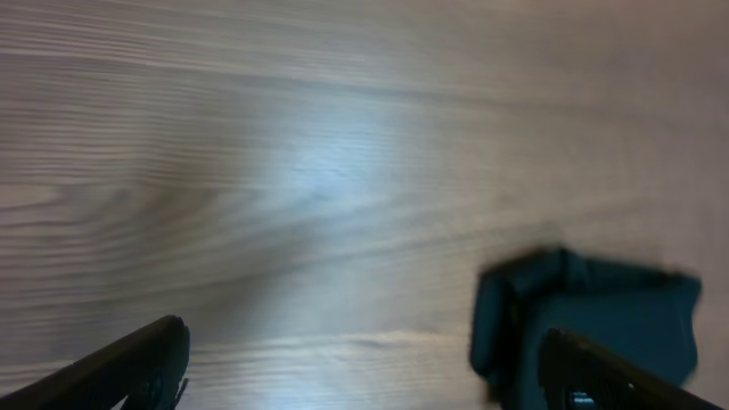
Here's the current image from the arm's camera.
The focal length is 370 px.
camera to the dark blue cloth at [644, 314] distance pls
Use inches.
13.3 in.

